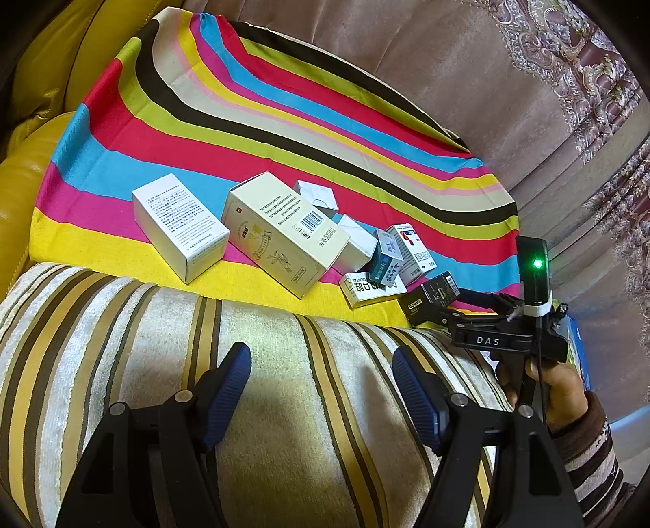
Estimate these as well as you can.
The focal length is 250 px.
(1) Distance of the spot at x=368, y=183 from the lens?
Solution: 39.8 cm
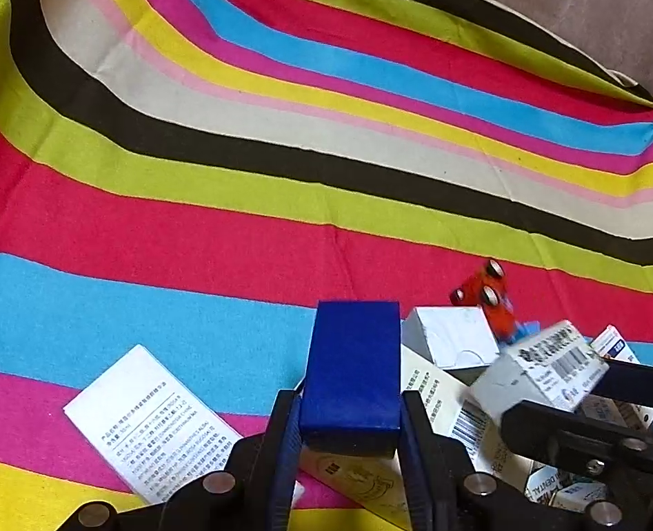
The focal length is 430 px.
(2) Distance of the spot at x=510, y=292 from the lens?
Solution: 28.9 cm
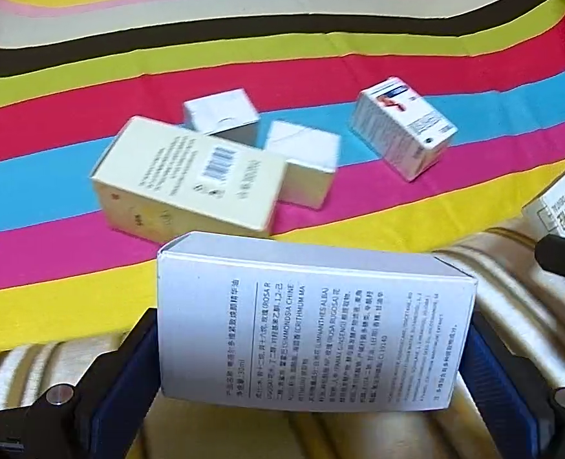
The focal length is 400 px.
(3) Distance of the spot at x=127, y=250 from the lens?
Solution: 22.8 cm
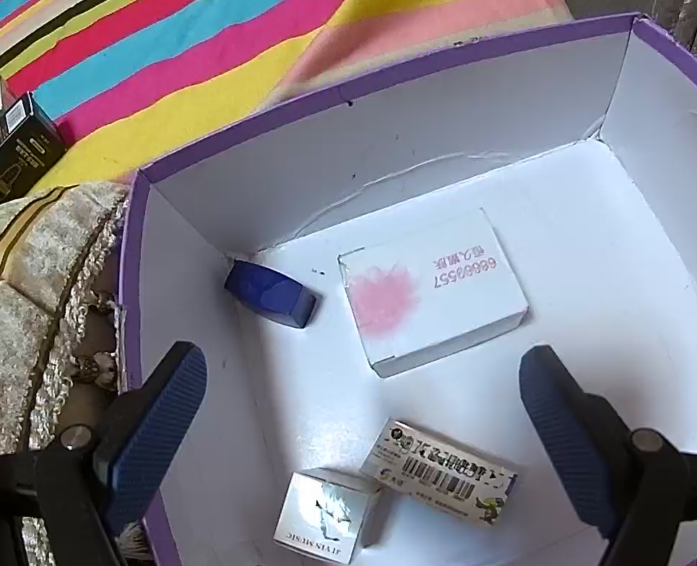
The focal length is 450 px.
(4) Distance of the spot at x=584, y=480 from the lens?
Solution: 7.3 cm
